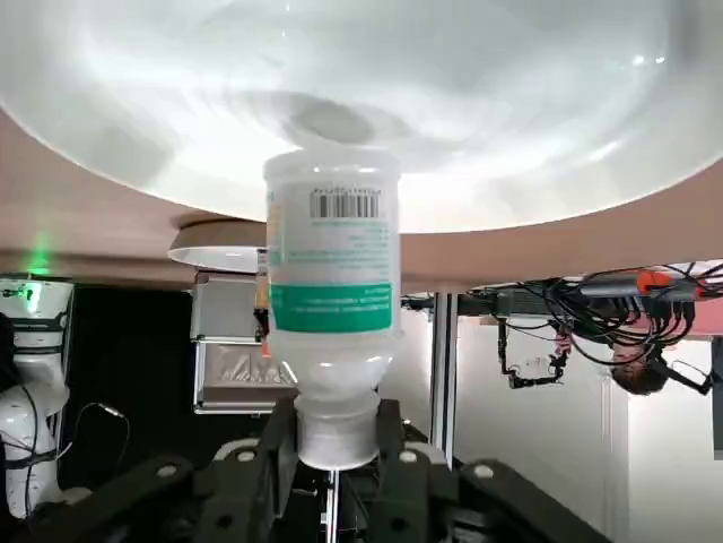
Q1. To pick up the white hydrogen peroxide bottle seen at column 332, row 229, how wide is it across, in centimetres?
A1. About 3.8 centimetres, judging by the image.

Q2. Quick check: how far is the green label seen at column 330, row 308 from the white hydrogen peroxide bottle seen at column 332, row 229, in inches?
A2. ~0.9 inches

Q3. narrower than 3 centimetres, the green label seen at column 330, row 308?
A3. Yes.

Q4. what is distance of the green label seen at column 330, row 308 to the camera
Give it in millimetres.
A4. 124 millimetres.

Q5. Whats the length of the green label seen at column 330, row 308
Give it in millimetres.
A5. 35 millimetres, roughly.

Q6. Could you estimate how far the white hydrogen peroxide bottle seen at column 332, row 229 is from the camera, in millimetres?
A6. Approximately 124 millimetres.

